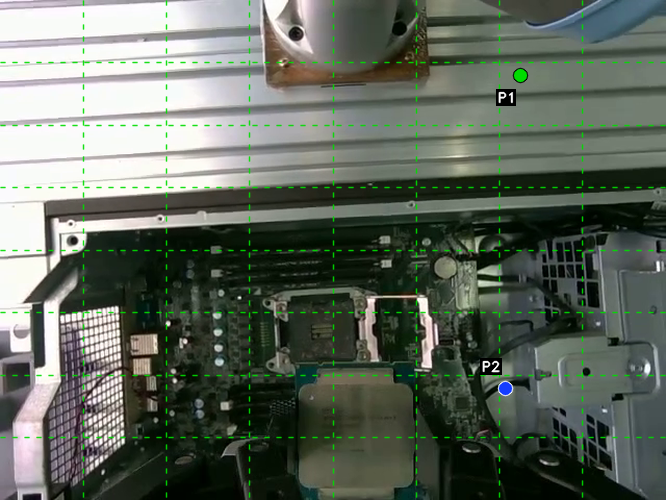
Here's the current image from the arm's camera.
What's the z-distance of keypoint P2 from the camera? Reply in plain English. Around 0.38 m.
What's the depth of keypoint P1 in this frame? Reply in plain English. 0.40 m, roughly.
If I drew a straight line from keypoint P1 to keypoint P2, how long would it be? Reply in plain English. 0.30 m
